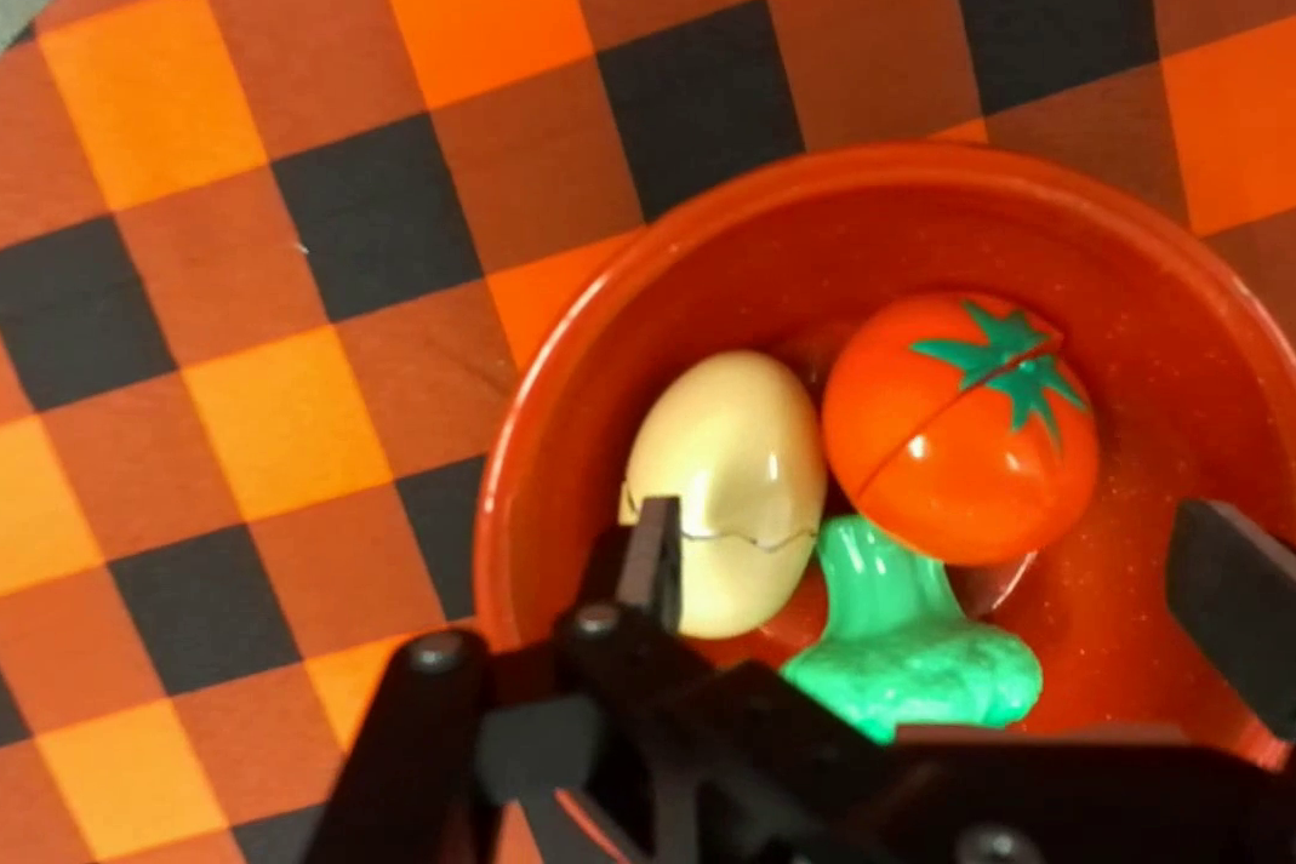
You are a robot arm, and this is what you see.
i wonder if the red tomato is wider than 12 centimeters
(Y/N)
N
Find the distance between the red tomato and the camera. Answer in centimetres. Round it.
From where the picture was taken, the red tomato is about 17 centimeters away.
